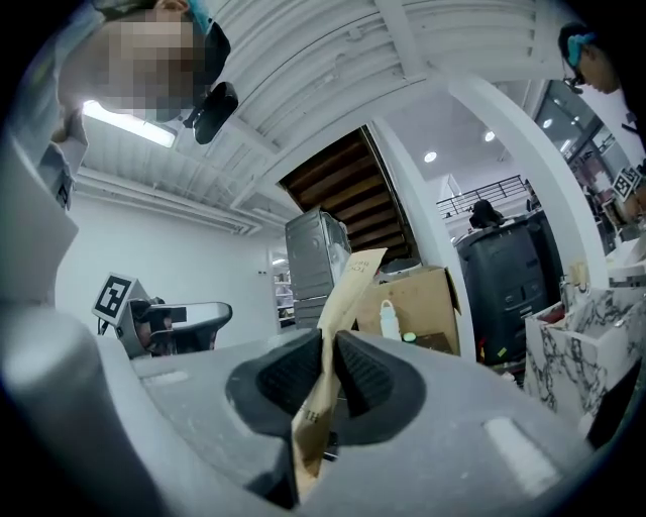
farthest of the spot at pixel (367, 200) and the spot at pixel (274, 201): the spot at pixel (274, 201)
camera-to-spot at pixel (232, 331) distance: 7 ft
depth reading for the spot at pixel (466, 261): 3 ft
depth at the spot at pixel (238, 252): 9 ft
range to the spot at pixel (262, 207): 8 ft
